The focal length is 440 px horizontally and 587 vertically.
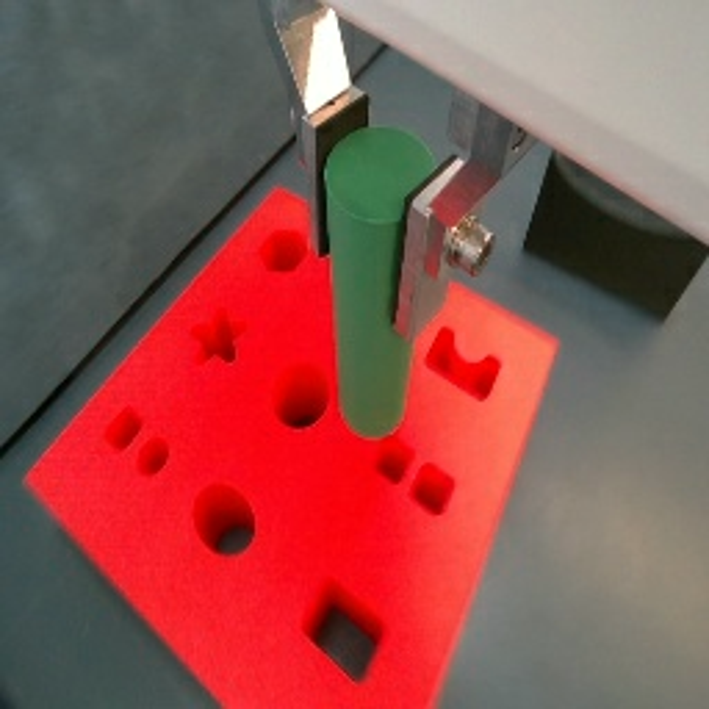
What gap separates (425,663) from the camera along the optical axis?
194mm

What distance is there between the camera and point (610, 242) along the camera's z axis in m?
0.333

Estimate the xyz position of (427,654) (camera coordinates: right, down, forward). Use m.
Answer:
(0.037, 0.101, 0.195)

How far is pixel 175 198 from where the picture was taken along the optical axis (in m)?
0.381

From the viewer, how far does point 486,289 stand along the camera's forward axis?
36.1 centimetres

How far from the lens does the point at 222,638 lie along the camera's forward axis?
201 mm

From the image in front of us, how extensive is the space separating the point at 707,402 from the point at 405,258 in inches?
12.14

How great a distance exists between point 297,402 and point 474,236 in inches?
7.69

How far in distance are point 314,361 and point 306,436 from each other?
40 millimetres

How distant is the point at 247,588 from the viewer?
210mm

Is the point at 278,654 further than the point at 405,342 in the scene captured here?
Yes

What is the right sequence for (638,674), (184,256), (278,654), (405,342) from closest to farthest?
1. (405,342)
2. (278,654)
3. (638,674)
4. (184,256)

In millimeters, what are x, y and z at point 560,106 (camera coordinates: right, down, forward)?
(32, -28, 65)

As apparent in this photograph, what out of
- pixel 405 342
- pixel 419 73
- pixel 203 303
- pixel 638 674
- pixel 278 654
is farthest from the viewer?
pixel 419 73

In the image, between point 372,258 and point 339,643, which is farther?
point 339,643

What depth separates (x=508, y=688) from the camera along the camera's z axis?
0.232 m

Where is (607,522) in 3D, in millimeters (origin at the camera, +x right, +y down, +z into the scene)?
(165, 78, 271)

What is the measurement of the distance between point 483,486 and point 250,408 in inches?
5.31

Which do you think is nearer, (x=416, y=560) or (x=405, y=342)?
(x=405, y=342)

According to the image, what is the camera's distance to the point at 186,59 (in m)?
0.386

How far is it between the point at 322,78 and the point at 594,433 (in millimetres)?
268

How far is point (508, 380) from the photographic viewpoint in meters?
0.261

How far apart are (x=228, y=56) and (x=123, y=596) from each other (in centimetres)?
36.1
